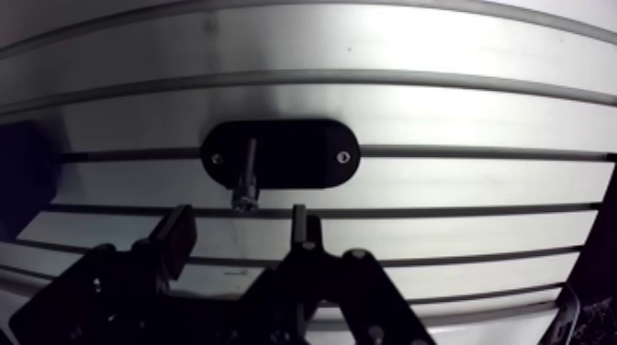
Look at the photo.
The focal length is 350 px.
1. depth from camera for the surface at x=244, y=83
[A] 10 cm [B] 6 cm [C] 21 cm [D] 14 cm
[C]
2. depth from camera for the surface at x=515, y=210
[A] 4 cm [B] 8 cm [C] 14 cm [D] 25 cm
[D]
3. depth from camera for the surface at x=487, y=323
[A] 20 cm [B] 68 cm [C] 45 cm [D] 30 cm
[D]
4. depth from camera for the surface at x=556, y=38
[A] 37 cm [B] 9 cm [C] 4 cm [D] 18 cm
[D]
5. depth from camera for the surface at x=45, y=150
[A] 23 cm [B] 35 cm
[A]
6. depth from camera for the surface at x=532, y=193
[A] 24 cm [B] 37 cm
[A]
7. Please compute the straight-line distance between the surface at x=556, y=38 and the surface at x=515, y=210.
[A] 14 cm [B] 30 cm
[A]
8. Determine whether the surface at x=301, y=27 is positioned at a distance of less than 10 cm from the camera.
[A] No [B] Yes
[A]
